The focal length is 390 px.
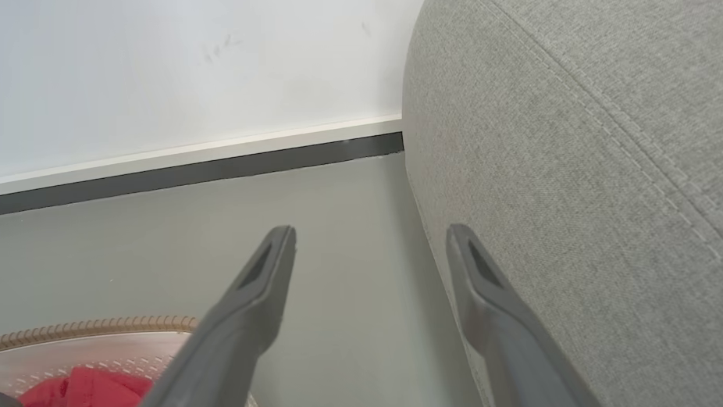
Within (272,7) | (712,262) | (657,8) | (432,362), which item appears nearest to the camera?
(712,262)

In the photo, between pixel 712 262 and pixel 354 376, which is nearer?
pixel 712 262

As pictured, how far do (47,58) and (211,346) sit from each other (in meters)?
0.56

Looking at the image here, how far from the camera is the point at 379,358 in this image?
395 millimetres

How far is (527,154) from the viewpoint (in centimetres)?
17.3

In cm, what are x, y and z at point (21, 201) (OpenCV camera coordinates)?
(-52.8, -0.4, 59.8)

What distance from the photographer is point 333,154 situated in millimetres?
584

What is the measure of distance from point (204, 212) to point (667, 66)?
1.826 ft

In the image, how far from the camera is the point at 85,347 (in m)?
0.30

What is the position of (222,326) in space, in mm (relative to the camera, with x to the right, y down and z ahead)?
(-28, 24, 75)

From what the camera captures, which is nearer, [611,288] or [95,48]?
[611,288]

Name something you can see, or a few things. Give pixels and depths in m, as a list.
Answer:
- seat [664,151]: 0.121 m
- basket [79,326]: 0.291 m
- dark baseboard [141,181]: 0.594 m

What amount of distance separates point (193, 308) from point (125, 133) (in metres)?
0.27

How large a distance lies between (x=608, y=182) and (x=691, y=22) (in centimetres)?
7.8

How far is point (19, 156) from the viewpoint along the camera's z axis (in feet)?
1.80

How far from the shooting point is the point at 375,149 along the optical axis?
22.86 inches

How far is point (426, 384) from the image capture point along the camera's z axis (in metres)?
0.37

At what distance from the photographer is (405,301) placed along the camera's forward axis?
43.6cm
